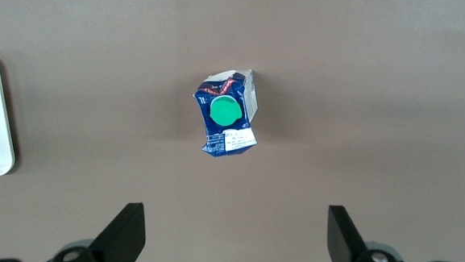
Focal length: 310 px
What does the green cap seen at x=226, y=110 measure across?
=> 1.3 in
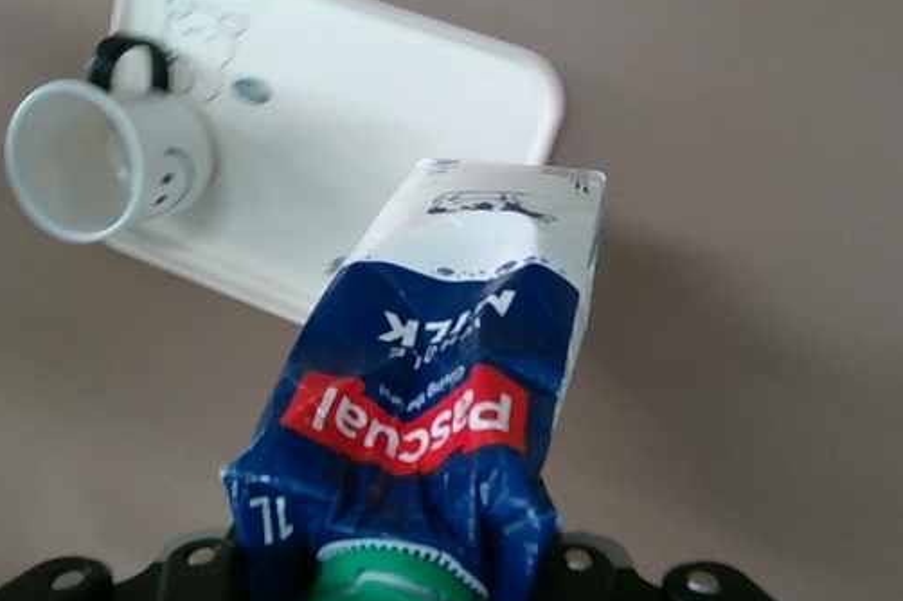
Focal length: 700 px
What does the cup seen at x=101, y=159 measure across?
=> 4.7 in
